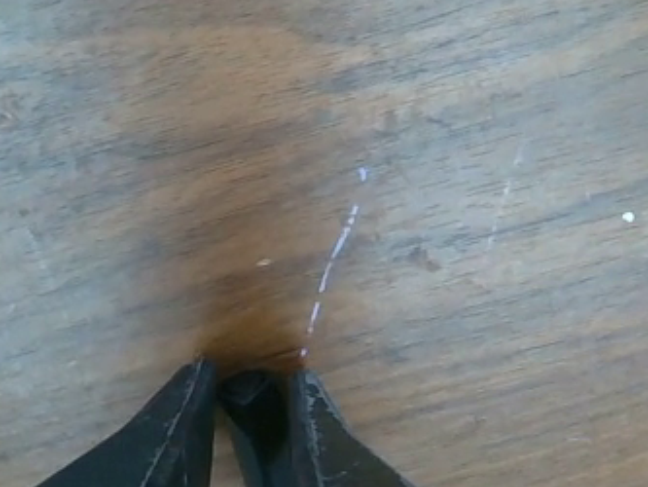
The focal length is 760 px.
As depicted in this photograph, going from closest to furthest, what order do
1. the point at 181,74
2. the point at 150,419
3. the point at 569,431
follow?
the point at 150,419 < the point at 181,74 < the point at 569,431

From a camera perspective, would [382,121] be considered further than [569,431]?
No

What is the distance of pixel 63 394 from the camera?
0.486ft

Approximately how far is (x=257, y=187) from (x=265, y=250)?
0.040 feet

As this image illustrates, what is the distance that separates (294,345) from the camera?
15.0cm

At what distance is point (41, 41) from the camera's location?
0.128 meters

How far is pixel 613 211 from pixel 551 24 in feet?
0.124

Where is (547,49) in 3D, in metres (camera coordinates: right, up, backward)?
(0.040, 0.034, -0.137)

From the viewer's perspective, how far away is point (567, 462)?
164 mm

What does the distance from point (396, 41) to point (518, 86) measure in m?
0.024

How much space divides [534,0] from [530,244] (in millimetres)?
45

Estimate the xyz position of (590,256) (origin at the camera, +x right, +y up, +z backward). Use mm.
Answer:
(52, -2, -150)

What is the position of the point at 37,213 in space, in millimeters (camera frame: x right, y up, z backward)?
(-52, 6, -137)

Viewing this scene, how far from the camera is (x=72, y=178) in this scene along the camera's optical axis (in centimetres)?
13.5

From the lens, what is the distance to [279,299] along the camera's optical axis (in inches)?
5.76

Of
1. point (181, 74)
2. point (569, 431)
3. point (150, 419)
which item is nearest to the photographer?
point (150, 419)

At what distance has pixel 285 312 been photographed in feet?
0.483

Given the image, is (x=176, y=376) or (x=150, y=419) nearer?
(x=150, y=419)

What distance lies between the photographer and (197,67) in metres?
0.132

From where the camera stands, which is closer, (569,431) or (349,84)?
(349,84)

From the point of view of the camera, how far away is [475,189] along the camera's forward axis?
0.143 m

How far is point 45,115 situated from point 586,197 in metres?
0.101

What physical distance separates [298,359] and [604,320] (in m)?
0.062
